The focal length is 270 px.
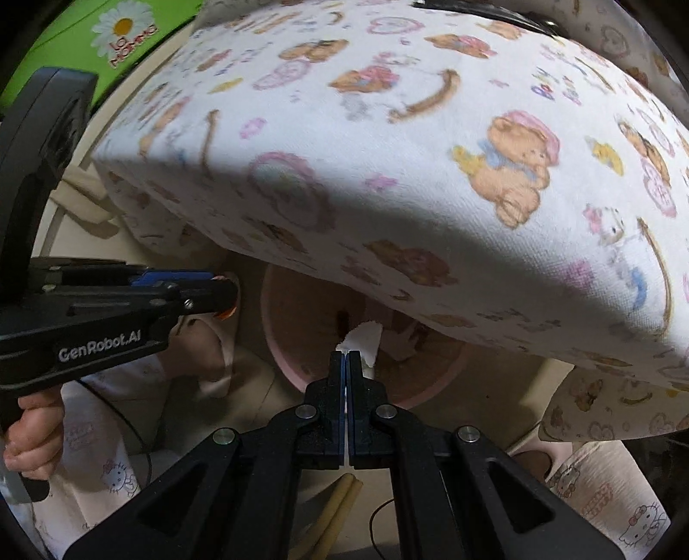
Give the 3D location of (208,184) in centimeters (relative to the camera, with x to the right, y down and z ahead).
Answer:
(-5.6, -4.4, 9.4)

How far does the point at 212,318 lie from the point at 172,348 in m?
0.113

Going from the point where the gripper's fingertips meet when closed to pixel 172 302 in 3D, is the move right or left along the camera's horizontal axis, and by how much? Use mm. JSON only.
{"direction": "left", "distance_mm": 77}

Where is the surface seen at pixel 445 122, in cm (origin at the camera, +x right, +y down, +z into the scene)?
(2.9, -4.8, 6.1)

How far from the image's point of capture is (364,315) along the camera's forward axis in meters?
0.470

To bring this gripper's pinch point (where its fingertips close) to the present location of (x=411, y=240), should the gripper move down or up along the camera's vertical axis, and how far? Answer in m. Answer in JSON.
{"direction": "up", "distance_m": 0.050}

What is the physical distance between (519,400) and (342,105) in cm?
51.4

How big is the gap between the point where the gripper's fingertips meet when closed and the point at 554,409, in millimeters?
262

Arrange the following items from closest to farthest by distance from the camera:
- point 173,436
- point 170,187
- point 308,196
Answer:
point 308,196
point 170,187
point 173,436

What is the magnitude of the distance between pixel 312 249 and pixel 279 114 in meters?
0.064

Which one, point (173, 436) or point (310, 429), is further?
point (173, 436)

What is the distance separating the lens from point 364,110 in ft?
0.223

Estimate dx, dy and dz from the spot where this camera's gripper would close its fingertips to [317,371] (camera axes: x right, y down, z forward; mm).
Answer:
(-32, 58, 167)

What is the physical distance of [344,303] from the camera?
48.5 centimetres

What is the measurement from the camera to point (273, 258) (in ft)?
0.674

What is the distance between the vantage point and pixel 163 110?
0.364 ft

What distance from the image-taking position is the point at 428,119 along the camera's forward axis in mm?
62

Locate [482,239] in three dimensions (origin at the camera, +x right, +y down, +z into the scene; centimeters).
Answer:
(3.2, -1.2, 5.5)

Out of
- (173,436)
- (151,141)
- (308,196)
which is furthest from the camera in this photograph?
(173,436)

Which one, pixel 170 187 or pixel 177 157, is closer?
pixel 177 157

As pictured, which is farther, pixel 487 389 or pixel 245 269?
pixel 245 269

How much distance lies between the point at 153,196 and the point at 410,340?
419 millimetres

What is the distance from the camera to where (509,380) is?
38.9 cm

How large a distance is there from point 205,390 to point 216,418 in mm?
72

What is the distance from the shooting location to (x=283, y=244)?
137 mm

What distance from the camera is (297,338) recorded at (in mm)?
322

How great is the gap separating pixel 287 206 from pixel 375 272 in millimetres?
47
